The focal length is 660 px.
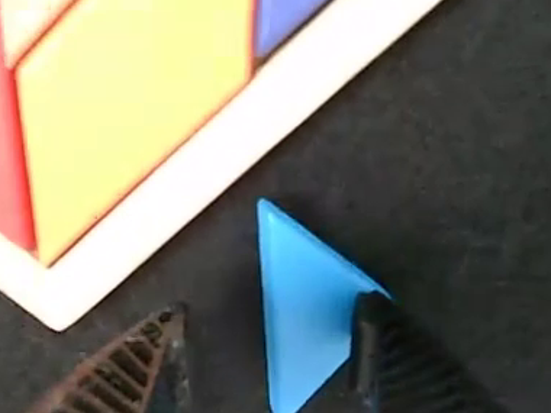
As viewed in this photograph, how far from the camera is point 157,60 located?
4.12 inches

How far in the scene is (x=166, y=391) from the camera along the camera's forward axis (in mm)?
110

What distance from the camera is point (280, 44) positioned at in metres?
0.105

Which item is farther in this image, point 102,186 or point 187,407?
point 187,407

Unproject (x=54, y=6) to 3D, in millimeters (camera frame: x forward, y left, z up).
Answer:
(101, 34, 31)

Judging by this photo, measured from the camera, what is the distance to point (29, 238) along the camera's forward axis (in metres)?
0.118

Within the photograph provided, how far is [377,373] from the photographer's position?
10.6 centimetres

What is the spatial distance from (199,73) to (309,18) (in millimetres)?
19

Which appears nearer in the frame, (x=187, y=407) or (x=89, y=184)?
(x=89, y=184)

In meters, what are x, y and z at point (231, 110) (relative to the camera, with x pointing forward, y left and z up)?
(0.109, 0.007, 0.016)

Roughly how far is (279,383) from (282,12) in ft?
0.237

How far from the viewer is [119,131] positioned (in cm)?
11.0

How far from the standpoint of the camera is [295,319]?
126 millimetres

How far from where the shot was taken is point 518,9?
105mm
